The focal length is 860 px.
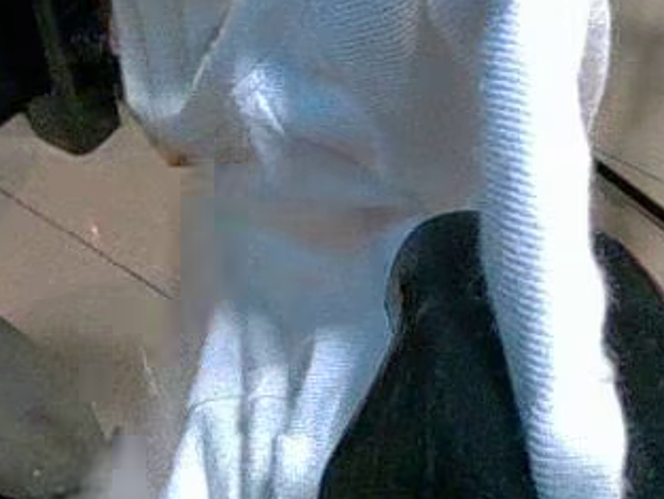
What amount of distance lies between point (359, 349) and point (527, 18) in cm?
6.8

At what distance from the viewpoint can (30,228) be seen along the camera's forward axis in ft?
3.582

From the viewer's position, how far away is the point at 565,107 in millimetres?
62

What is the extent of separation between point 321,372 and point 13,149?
1142mm

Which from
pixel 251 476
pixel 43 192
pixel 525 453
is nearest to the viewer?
pixel 525 453

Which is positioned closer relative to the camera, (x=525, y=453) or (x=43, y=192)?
(x=525, y=453)

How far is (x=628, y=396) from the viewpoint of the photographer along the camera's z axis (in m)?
0.061

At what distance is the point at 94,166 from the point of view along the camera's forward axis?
1.158m

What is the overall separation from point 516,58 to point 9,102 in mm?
1200

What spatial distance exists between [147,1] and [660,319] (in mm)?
155

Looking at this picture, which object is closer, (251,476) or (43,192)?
(251,476)

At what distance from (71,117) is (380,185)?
3.501ft

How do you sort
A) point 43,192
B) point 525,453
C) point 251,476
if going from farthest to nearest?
point 43,192 → point 251,476 → point 525,453

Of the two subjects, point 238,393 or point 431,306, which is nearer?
point 431,306

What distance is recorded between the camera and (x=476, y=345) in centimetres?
6.4

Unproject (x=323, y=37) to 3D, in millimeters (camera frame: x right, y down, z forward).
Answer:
(-1, -27, 109)

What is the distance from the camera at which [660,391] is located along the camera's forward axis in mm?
61

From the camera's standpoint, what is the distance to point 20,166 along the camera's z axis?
1.161m

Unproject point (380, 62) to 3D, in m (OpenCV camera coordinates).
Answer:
(0.006, -0.023, 0.102)

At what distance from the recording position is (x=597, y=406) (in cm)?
5.8

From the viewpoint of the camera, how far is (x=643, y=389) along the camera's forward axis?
0.202 feet

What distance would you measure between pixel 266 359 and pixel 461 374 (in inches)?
3.38

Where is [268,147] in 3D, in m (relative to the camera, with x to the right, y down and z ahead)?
(-0.010, -0.016, 0.134)
